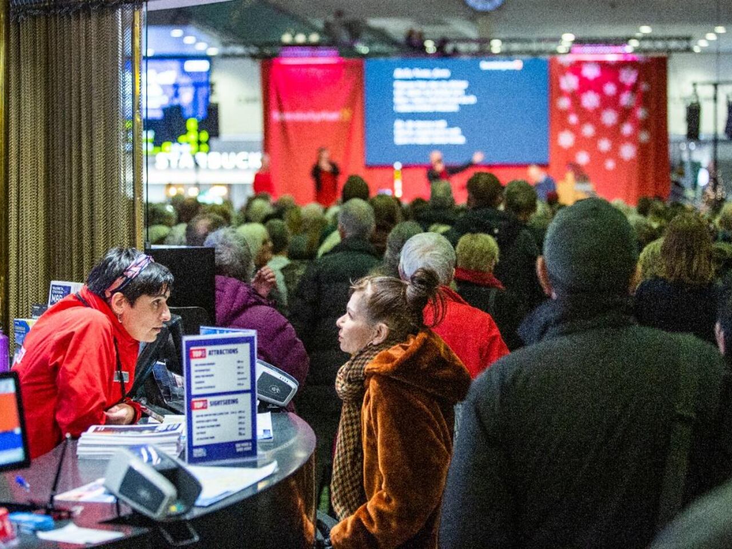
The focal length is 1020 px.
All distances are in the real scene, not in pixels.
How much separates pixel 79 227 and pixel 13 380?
2001mm

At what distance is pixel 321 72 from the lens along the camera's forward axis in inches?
618

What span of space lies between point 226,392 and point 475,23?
15117 millimetres

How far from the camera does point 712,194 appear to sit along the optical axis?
13.1m

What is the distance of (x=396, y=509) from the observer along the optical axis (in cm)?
271

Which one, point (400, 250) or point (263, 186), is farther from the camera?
point (263, 186)

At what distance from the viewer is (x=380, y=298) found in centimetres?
294

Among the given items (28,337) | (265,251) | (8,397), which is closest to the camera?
(8,397)

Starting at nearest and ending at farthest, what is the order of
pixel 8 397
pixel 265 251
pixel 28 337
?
pixel 8 397 → pixel 28 337 → pixel 265 251

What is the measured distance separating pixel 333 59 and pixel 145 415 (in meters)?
12.8

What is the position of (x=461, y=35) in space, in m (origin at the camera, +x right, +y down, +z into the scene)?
(1.73, -4.30, 18.48)

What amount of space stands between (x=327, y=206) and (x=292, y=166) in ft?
4.38

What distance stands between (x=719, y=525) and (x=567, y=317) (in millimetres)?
996

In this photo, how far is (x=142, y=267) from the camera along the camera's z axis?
3245 millimetres

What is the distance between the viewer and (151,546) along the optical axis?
2195 millimetres

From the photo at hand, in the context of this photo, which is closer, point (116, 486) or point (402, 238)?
point (116, 486)

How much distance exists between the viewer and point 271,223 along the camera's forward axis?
5.99 m

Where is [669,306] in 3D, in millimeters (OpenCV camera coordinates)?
(1230, 131, 4161)

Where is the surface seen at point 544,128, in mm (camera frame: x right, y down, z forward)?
(2667, -2181, 15326)

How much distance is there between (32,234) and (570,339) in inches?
119

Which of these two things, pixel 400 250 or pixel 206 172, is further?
pixel 206 172

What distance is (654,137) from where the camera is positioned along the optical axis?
1602 centimetres

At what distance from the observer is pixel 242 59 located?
1772 centimetres
